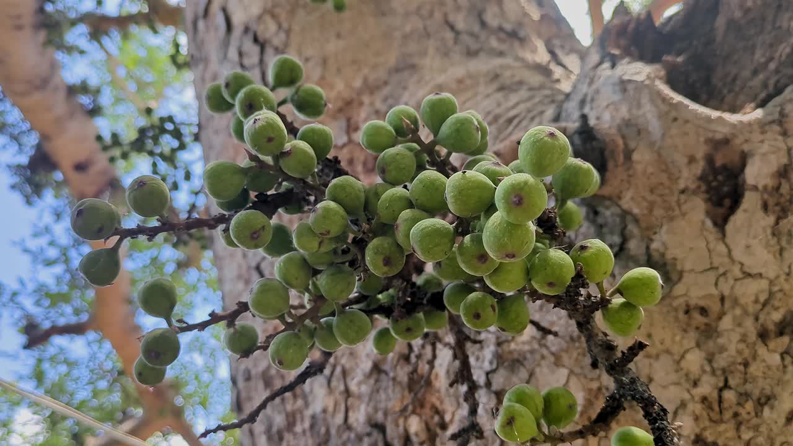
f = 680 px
### Verify: pixel (573, 368) has smaller depth from the camera than pixel (506, 247). Reply YES or NO.
NO.

### Estimate the true distance between the unripe fig at (521, 198) and the pale green fruit at (543, 151).
4.8 centimeters.

### From the camera, how far is the unripe fig at (521, 198)?
32.1 centimeters.

### Which one is closer up, the pale green fruit at (543, 151) or pixel (279, 352)?
The pale green fruit at (543, 151).

### what depth is pixel (318, 329) at
46.0 centimeters.

